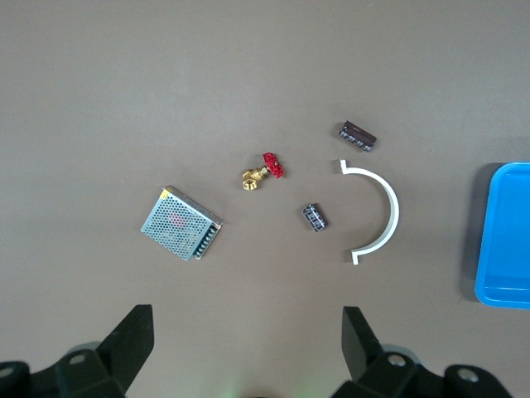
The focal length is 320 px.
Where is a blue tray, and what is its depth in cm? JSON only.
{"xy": [503, 275], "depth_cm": 59.8}
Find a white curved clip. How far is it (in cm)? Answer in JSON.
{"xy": [387, 234], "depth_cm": 58.6}
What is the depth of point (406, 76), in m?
0.554
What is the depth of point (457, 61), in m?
0.542
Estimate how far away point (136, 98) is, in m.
0.605
